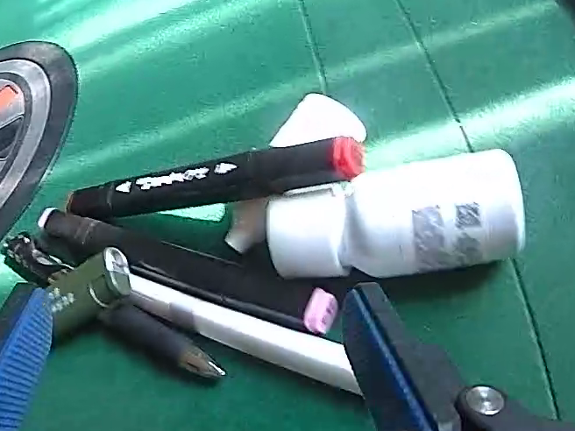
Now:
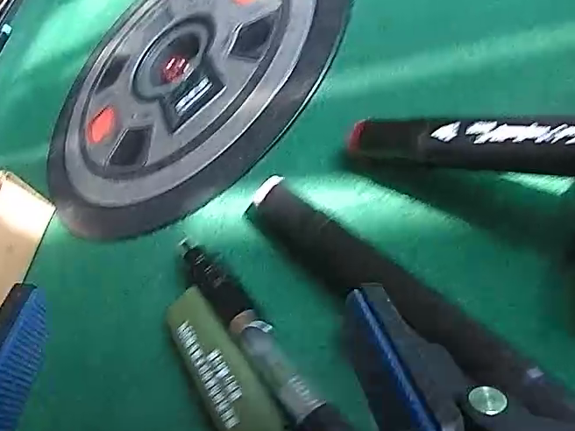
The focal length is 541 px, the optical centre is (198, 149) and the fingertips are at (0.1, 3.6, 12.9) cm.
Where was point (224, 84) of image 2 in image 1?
out of view
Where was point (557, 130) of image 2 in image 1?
[190, 172]
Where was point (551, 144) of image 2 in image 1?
[188, 183]
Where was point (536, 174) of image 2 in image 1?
[186, 207]
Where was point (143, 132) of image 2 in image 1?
out of view
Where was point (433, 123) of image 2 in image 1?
[117, 182]
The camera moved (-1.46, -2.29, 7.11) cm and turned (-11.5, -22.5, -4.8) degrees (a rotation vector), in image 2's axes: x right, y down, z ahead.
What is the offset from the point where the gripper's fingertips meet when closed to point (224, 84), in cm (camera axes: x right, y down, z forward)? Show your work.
Same point in image 1: out of view, so can't triangulate
Depth ≈ 27.2 cm
Right of the camera = (x - centre x) * depth / focal length = (224 - 198) * 27.2 / 541 = 1.3 cm
Down from the camera = (y - centre y) * depth / focal length = (84 - 149) * 27.2 / 541 = -3.3 cm
From the fingertips = (right, down, depth) - fingertips = (1.3, -3.3, 27.2) - (0.1, 3.6, 12.9) = (1.2, -6.9, 14.3) cm
If I closed now, would that point be between the fingertips? no
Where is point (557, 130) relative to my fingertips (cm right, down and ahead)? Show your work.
Same point in image 1: (190, 172)
Lens distortion: too large to triangulate
Depth ≈ 11.3 cm
Right of the camera ≈ 8.9 cm
Down from the camera ≈ -0.5 cm
From the fingertips = (right, down, depth) - fingertips = (8.9, -0.5, 11.3) - (0.1, 3.6, 12.9) = (8.8, -4.1, -1.6) cm
If I closed now, would that point be between the fingertips? no
